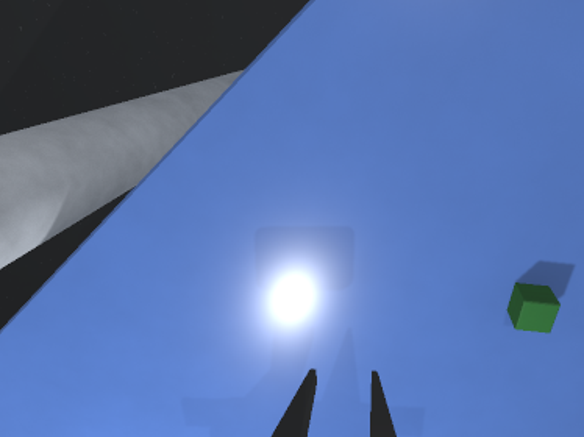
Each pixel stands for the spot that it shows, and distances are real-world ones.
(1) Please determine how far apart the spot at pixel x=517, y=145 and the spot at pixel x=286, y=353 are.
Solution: 214 mm.
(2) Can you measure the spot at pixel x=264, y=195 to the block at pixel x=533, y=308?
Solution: 178 mm.
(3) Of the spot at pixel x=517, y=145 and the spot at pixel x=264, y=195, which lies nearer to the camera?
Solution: The spot at pixel x=517, y=145.
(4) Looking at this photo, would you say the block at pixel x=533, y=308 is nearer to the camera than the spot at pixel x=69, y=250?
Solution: Yes.
